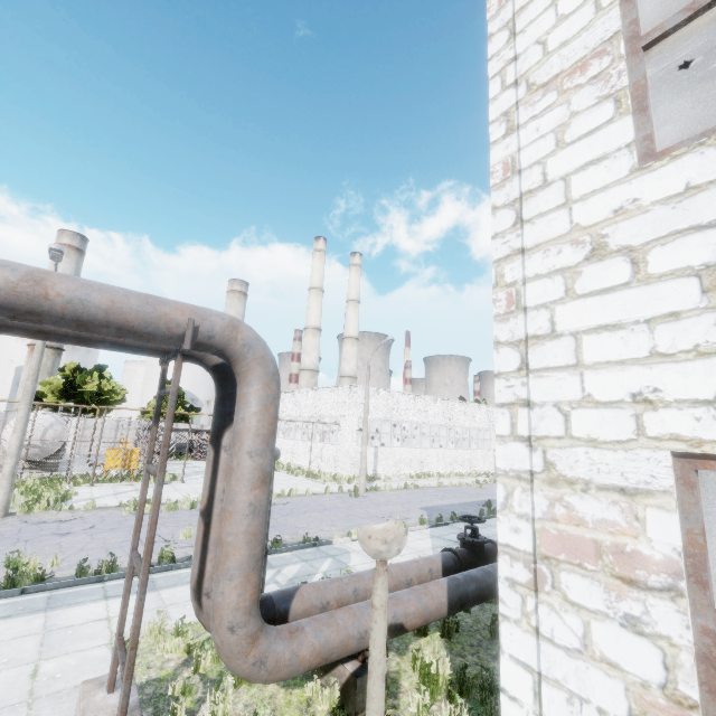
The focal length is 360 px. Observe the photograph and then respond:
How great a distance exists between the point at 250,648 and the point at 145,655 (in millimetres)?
3388

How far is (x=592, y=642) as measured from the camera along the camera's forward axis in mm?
2189

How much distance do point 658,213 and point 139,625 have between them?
5.95 meters

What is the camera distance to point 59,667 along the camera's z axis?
5684mm

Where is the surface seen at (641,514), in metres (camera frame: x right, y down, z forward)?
(1.67, 0.92, 2.11)

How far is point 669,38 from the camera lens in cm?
251

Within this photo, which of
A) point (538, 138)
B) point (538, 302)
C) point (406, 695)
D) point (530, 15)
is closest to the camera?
point (538, 302)

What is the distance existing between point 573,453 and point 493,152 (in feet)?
9.19

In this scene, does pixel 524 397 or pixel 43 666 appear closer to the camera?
pixel 524 397

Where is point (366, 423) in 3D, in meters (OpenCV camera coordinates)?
(0.57, 4.48, 24.53)

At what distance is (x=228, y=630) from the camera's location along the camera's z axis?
4180 mm

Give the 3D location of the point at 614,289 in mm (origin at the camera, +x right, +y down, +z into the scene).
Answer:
(1733, -464, 2416)

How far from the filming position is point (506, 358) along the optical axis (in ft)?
9.73

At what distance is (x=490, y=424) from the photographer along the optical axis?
42.9 meters

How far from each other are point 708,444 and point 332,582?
6136mm

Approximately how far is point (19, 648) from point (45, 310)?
21.4ft

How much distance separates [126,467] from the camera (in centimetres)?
2286

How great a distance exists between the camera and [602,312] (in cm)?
245

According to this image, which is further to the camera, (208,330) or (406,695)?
(406,695)

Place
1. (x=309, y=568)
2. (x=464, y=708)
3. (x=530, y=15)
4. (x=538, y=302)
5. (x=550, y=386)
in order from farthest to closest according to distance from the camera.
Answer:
(x=309, y=568)
(x=464, y=708)
(x=530, y=15)
(x=538, y=302)
(x=550, y=386)

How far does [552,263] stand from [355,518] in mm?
16111

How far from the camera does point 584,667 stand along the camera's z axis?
2.20m

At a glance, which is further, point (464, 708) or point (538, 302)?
point (464, 708)
